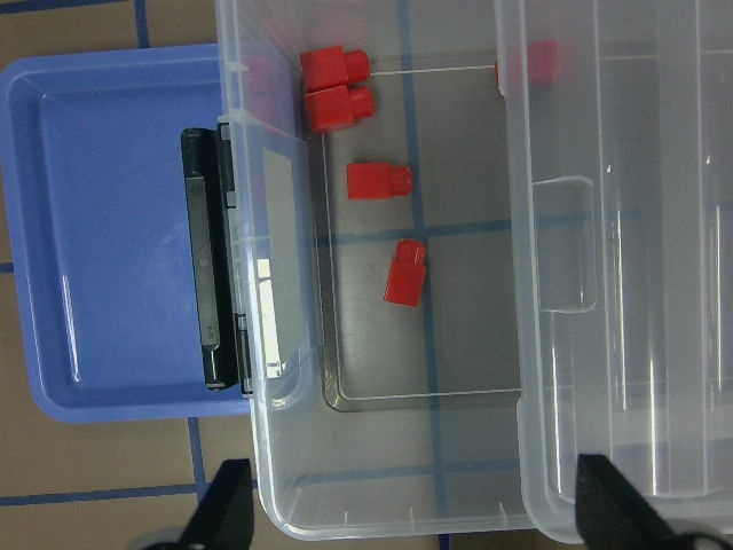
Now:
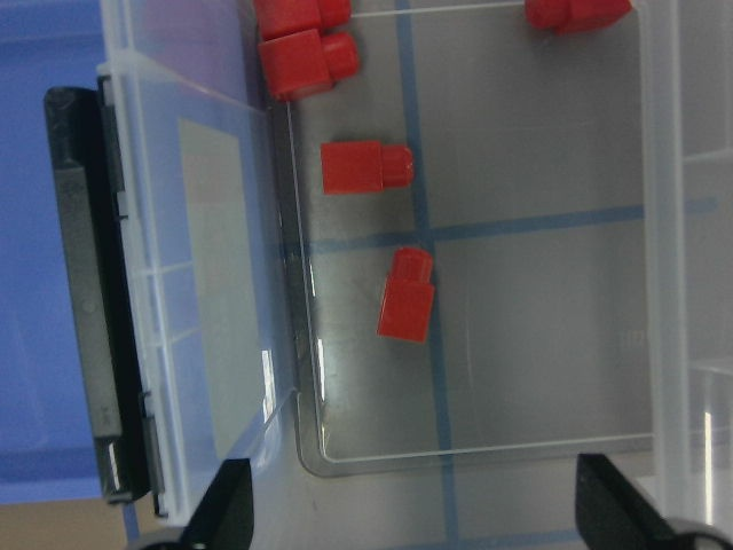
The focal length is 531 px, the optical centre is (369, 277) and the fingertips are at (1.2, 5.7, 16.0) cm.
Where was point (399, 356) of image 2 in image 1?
[400, 320]
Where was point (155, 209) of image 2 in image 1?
[252, 202]
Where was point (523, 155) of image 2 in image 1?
[493, 175]
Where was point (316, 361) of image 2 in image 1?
[338, 323]
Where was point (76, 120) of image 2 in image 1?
[199, 148]
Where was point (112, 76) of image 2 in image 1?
[230, 123]
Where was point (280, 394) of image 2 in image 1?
[311, 344]
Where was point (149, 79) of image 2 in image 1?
[250, 125]
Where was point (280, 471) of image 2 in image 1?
[309, 403]
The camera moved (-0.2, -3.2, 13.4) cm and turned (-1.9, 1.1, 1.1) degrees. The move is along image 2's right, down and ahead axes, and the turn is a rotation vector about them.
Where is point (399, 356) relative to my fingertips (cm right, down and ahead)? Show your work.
In image 1: (400, 320)
Lens distortion: small
Without the rotation = (400, 320) rotated by (1.9, -1.1, -1.1) degrees = (390, 302)
Shift in y = 302 − 356 = -54 px
Pixels from centre = 302 − 277 = 25 px
Depth = (focal length × move down − pixels from centre × move ahead) ÷ shift = (531 × (-3.2) − 25 × 13.4) ÷ (-54) = (-1699.2 − 335) ÷ (-54) = -2034.2 ÷ (-54) = 37.7 cm
Right of the camera = (x − centre x) × depth ÷ focal length = (399 − 369) × 37.7 ÷ 531 = 2.1 cm
Down from the camera = (y − centre y) × depth ÷ focal length = (356 − 277) × 37.7 ÷ 531 = 5.6 cm
Offset = (right, down, depth) − fingertips = (2.1, 5.6, 37.7) − (1.2, 5.7, 16.0) = (0.9, -0.1, 21.7) cm
Would the fingertips close on that exact spot? no
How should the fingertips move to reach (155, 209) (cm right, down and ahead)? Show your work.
In image 1: (252, 202)
Lens distortion: small
Without the rotation = (252, 202) rotated by (1.9, -1.1, -1.1) degrees = (239, 186)
Shift in x = 239 − 155 = 84 px
Pixels from centre = 239 − 369 = -130 px
Depth = (focal length × move right − pixels from centre × move ahead) ÷ shift = (531 × (-0.2) − (-130) × 13.4) ÷ 84 = (-106.2 − (-1742)) ÷ 84 = 1635.8 ÷ 84 = 19.5 cm
Right of the camera = (x − centre x) × depth ÷ focal length = (155 − 369) × 19.5 ÷ 531 = -7.9 cm
Down from the camera = (y − centre y) × depth ÷ focal length = (209 − 277) × 19.5 ÷ 531 = -2.5 cm
Offset = (right, down, depth) − fingertips = (-7.9, -2.5, 19.5) − (1.2, 5.7, 16.0) = (-9.1, -8.2, 3.5) cm
Would the fingertips close on that exact spot? no
